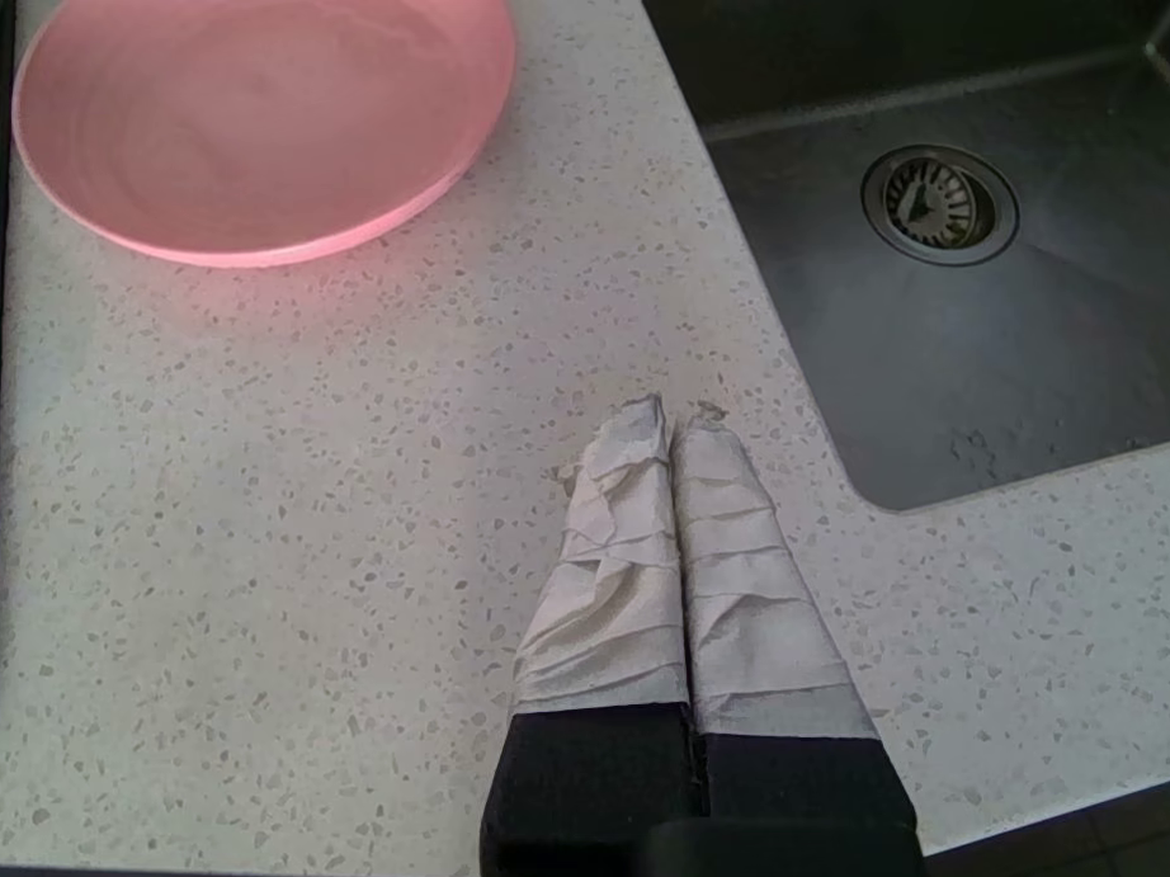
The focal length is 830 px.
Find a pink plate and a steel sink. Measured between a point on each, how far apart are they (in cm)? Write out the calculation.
Pink plate: at (260, 116), depth ≈ 36.3 cm
Steel sink: at (1034, 343), depth ≈ 56.4 cm
Difference in the image plane ≈ 46.0 cm
Depth difference = 56.4 - 36.3 = 20.1 cm
Total distance = √(difference in the image plane² + depth difference²) = √(46.0² + 20.1²) = 50.2 cm
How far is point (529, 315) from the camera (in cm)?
31.6
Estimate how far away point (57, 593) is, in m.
0.268
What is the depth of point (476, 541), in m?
0.276
